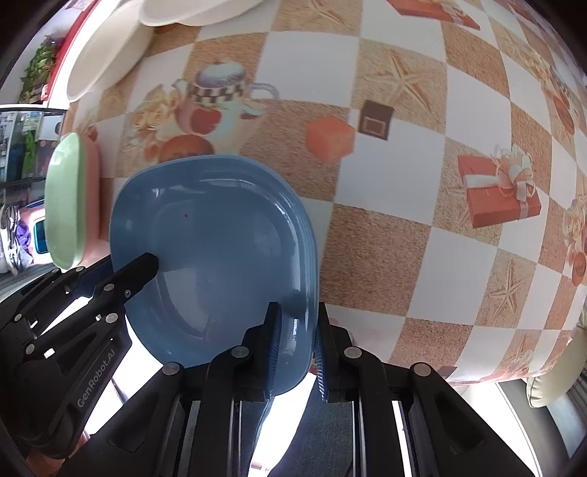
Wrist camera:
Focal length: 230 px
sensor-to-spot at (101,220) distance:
0.162 meters
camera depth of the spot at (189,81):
0.120 meters
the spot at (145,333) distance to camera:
0.129 meters
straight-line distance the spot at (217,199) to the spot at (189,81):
0.102 meters
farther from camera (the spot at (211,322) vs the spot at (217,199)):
the spot at (211,322)
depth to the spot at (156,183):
0.113 meters
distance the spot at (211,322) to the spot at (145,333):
0.053 meters
